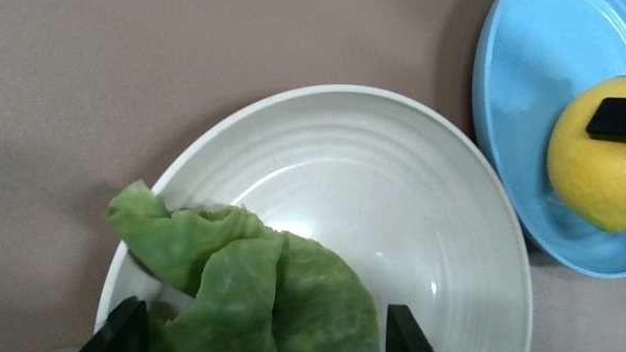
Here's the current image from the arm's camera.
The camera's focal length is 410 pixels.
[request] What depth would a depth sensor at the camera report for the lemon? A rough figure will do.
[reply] 197 mm
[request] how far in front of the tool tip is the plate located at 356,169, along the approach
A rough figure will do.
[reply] 28 mm
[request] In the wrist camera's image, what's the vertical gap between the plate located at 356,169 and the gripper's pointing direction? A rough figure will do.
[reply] up: 60 mm
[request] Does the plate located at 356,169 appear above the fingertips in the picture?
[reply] yes
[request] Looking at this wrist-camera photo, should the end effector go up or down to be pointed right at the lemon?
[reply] up
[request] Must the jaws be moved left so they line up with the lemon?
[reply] no
